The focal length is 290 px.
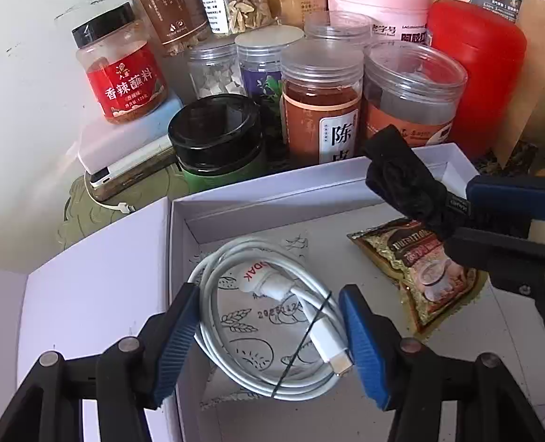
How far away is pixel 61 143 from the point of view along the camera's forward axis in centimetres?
26.5

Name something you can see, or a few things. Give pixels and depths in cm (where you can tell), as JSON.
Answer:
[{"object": "pink tub", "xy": [378, 1], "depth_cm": 18.8}, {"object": "red canister", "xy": [482, 67], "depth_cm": 17.0}, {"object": "open white box", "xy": [275, 190], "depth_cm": 20.1}, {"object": "white printed packet", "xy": [249, 337], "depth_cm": 14.6}, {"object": "brown snack packet", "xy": [430, 283], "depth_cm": 15.3}, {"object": "coiled white cable", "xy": [228, 278]}]

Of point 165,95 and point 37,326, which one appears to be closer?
point 37,326

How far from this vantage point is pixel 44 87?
0.691 feet

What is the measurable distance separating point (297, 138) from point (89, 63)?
0.196m

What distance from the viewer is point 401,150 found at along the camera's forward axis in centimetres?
11.7

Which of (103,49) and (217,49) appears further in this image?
(217,49)

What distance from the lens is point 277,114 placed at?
0.789 feet

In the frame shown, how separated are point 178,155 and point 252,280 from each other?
5.10 inches

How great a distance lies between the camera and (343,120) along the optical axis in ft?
0.630

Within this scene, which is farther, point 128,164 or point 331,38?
point 128,164

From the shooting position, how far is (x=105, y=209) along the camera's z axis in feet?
0.883

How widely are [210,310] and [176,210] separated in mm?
100

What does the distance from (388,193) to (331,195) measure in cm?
10.7

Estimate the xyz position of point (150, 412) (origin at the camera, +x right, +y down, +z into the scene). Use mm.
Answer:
(-60, 96, 112)

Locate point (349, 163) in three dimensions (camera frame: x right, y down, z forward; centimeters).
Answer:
(5.4, -4.0, 19.6)

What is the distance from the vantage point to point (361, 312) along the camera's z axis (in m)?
0.096

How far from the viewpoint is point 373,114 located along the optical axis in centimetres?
20.9
